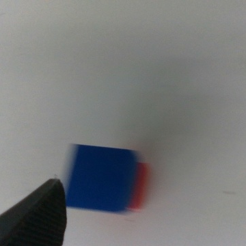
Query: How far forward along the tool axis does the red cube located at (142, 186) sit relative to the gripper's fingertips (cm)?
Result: About 22.9 cm
